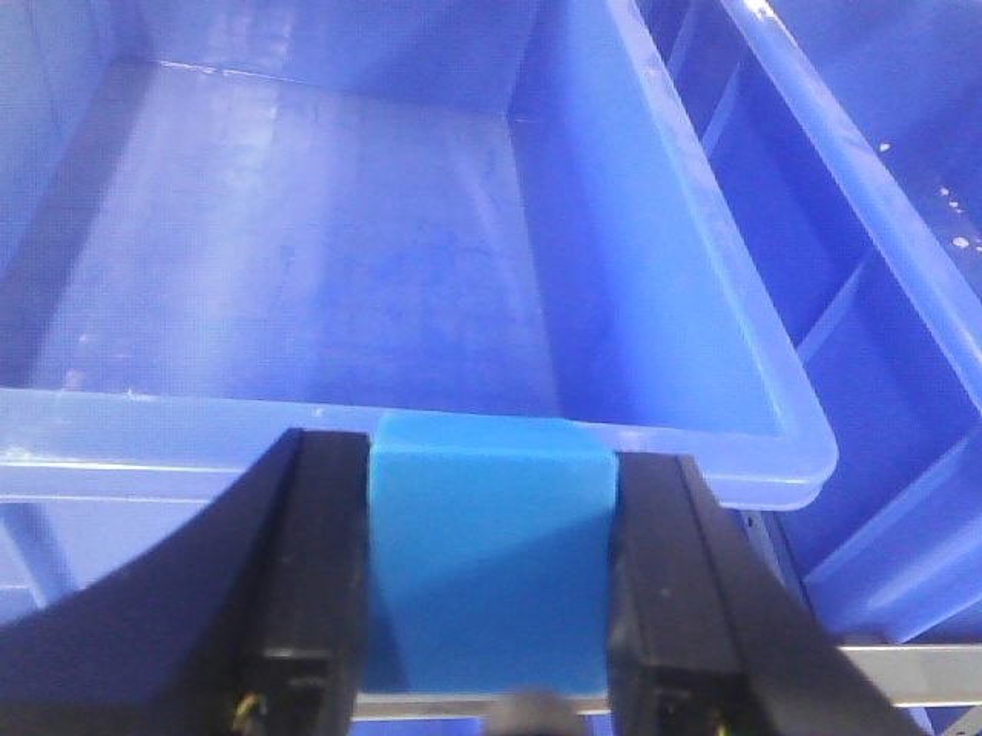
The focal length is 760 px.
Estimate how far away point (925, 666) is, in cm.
37.1
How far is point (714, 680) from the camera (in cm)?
6.9
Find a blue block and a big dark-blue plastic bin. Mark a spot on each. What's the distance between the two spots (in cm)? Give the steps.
Blue block: pixel (493, 506), depth ≈ 10.0 cm
Big dark-blue plastic bin: pixel (833, 108), depth ≈ 40.2 cm
Gap across the image ≈ 23.3 cm
Depth gap = 40.2 - 10.0 = 30.2 cm
Straight-line distance = sqrt(gap across the image^2 + depth gap^2) = sqrt(23.3^2 + 30.2^2) = 38.1 cm
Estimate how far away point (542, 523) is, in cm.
10.1
